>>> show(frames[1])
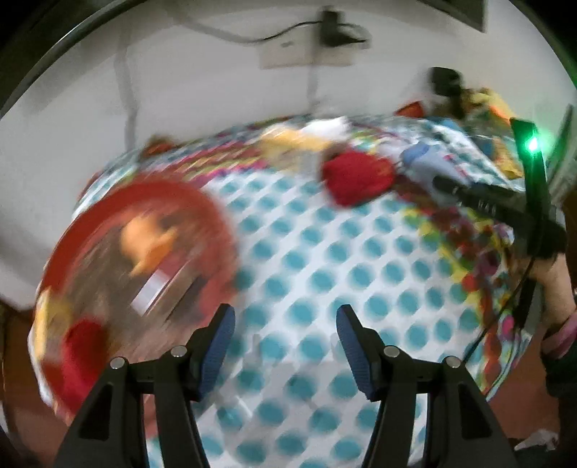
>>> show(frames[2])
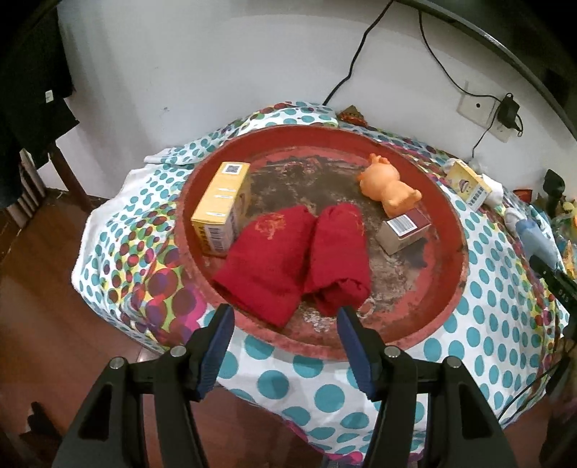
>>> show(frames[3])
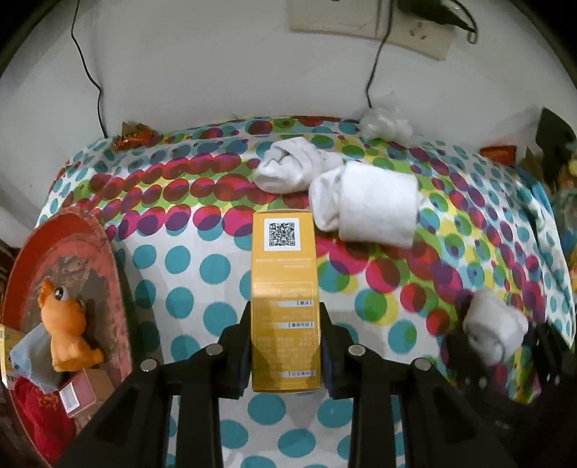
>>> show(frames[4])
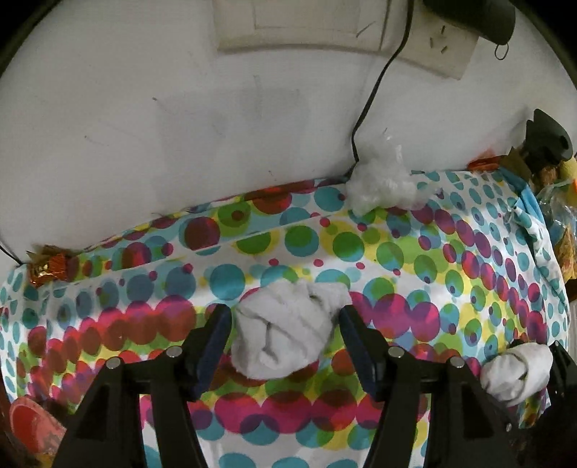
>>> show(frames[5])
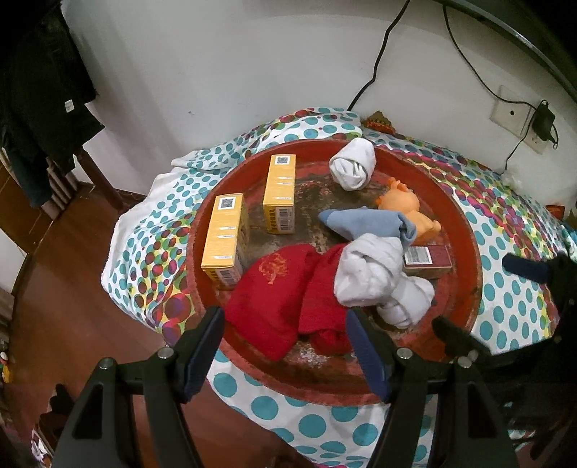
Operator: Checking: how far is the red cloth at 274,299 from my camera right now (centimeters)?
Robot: The depth of the red cloth at 274,299 is 17.3 cm.
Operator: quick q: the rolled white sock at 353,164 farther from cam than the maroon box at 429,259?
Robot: Yes
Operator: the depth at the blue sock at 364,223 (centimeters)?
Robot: The camera sees the blue sock at 364,223 at a depth of 18.6 cm.
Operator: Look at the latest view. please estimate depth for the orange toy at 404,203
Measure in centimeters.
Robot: The z-distance from the camera to the orange toy at 404,203 is 20.7 cm.
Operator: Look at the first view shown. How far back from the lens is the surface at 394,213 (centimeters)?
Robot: Looking through the camera, the surface at 394,213 is about 24.2 cm away.
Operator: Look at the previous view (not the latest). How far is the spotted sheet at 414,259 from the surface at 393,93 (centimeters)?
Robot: The straight-line distance between the spotted sheet at 414,259 and the surface at 393,93 is 12.5 cm.
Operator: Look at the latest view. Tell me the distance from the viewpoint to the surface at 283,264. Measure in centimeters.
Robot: The camera sees the surface at 283,264 at a depth of 17.8 cm.
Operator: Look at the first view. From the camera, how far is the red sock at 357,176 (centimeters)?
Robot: As far as I can tell, the red sock at 357,176 is 22.1 cm from the camera.
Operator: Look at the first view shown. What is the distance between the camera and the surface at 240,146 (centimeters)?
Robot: The camera depth at the surface at 240,146 is 33.4 cm.
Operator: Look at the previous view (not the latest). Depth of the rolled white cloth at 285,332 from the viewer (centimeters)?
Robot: The rolled white cloth at 285,332 lies at roughly 10.1 cm from the camera.
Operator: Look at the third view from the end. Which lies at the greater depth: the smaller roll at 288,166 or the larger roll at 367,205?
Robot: Of the smaller roll at 288,166 and the larger roll at 367,205, the more distant from the viewpoint is the smaller roll.
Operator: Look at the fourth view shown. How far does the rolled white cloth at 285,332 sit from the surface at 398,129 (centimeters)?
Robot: Between the surface at 398,129 and the rolled white cloth at 285,332, the distance is 16.7 cm.
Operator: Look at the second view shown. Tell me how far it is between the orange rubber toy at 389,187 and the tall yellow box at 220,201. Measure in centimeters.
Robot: As the crow flies, the orange rubber toy at 389,187 to the tall yellow box at 220,201 is 18.1 cm.
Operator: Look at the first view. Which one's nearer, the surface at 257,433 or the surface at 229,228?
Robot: When the surface at 257,433 and the surface at 229,228 are compared by distance to the camera, the closer is the surface at 257,433.
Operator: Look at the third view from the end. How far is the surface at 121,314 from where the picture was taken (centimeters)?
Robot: The surface at 121,314 appears at a camera distance of 10.6 cm.
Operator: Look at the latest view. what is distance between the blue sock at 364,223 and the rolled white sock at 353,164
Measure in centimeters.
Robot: The 3D distance between the blue sock at 364,223 and the rolled white sock at 353,164 comes to 10.2 cm.
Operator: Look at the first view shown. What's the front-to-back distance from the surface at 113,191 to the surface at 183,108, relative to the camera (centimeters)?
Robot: The difference in camera distance, the surface at 183,108 minus the surface at 113,191, is 6.6 cm.
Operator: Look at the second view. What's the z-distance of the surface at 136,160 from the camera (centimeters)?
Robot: The surface at 136,160 has a depth from the camera of 66.9 cm.
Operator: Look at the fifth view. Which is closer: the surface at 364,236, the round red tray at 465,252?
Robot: Out of the surface at 364,236 and the round red tray at 465,252, closest to the camera is the surface at 364,236.
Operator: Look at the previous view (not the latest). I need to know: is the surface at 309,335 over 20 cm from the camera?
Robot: No
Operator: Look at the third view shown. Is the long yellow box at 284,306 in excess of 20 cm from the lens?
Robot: No
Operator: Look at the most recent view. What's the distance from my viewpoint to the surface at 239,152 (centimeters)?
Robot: As far as I can tell, the surface at 239,152 is 47.5 cm from the camera.
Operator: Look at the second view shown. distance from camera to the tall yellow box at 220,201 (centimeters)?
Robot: The z-distance from the camera to the tall yellow box at 220,201 is 18.0 cm.
